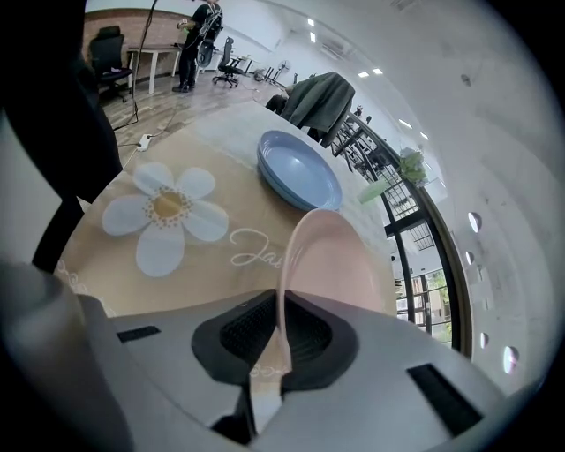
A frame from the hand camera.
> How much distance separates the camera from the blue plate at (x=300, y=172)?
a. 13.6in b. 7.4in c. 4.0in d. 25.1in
a. 13.6in
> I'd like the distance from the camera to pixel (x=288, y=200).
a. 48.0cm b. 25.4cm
b. 25.4cm
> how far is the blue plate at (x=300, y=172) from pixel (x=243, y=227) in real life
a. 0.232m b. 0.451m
a. 0.232m
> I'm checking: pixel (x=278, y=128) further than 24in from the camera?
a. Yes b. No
b. No
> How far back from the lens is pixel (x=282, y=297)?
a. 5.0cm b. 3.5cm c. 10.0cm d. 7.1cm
c. 10.0cm
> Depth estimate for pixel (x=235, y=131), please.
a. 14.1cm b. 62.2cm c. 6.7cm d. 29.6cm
d. 29.6cm
